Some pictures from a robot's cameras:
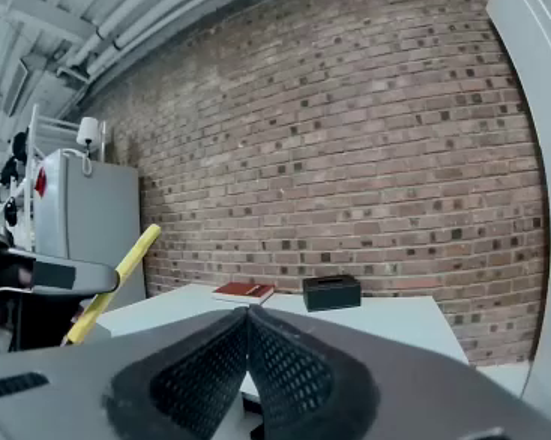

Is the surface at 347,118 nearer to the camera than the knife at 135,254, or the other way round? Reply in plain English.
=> Comparing the knife at 135,254 with the surface at 347,118, the nearer to the camera is the knife at 135,254.
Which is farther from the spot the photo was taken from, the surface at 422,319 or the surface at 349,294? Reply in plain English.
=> From the camera's viewpoint, the farther of the surface at 422,319 and the surface at 349,294 is the surface at 349,294.
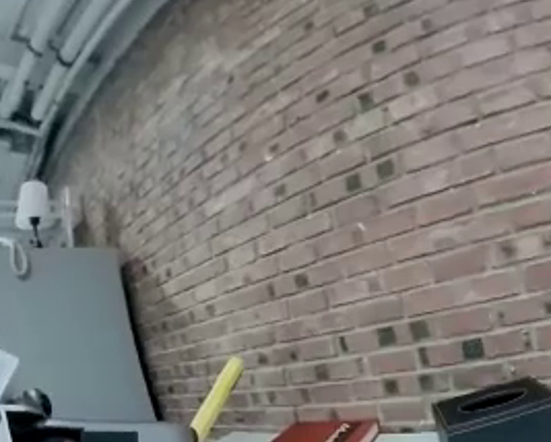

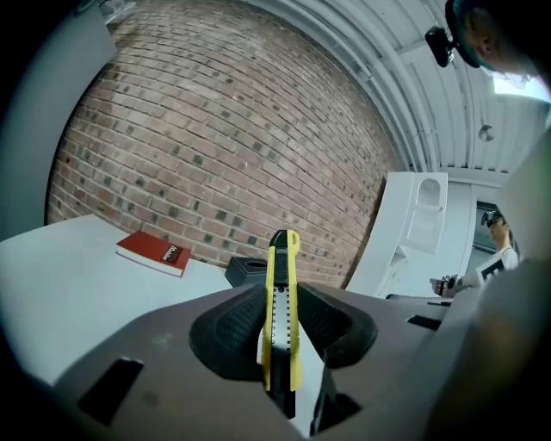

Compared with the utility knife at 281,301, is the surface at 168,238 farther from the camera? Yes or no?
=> yes
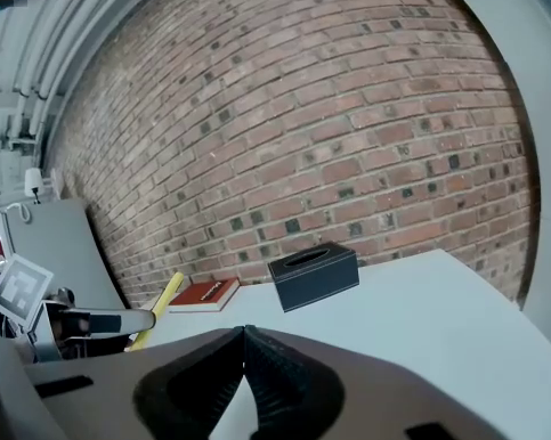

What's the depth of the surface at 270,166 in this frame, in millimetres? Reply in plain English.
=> The distance from the camera to the surface at 270,166 is 504 mm.
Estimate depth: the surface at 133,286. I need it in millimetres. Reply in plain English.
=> Along the camera's viewing axis, the surface at 133,286 is 778 mm out.
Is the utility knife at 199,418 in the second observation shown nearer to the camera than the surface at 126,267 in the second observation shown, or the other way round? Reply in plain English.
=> Between the surface at 126,267 in the second observation shown and the utility knife at 199,418 in the second observation shown, the one more in the foreground is the utility knife at 199,418 in the second observation shown.
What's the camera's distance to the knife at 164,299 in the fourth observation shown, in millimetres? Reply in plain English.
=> The picture puts the knife at 164,299 in the fourth observation shown at a depth of 180 mm.
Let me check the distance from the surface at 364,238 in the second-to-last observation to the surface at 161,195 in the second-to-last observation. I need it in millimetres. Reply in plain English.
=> The surface at 364,238 in the second-to-last observation and the surface at 161,195 in the second-to-last observation sit about 1416 mm from each other.
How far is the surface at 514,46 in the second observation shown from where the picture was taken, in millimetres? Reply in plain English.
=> Seen from the camera, the surface at 514,46 in the second observation shown lies at a depth of 490 mm.
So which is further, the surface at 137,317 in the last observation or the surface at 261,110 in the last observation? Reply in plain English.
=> Out of the surface at 137,317 in the last observation and the surface at 261,110 in the last observation, the one further from the camera is the surface at 261,110 in the last observation.
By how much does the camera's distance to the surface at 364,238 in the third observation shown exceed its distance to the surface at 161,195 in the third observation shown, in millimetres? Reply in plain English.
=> Compared with the surface at 161,195 in the third observation shown, the surface at 364,238 in the third observation shown is farther from the lens by 630 mm.
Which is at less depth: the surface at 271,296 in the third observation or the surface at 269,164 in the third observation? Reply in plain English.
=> When the surface at 271,296 in the third observation and the surface at 269,164 in the third observation are compared by distance to the camera, the closer is the surface at 271,296 in the third observation.
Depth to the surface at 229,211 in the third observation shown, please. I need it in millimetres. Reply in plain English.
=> Looking through the camera, the surface at 229,211 in the third observation shown is about 539 mm away.
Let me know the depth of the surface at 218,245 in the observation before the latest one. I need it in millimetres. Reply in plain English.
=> Along the camera's viewing axis, the surface at 218,245 in the observation before the latest one is 544 mm out.
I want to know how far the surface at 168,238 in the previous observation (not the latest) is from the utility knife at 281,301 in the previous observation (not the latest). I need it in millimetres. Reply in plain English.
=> The 3D distance between the surface at 168,238 in the previous observation (not the latest) and the utility knife at 281,301 in the previous observation (not the latest) comes to 573 mm.
